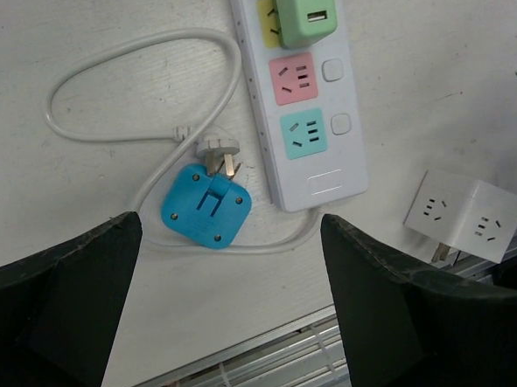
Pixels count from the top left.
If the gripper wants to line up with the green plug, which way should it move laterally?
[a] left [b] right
[b] right
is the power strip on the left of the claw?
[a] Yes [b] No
[b] No
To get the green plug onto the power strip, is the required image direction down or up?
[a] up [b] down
[b] down
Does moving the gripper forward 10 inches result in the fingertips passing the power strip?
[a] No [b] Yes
[b] Yes
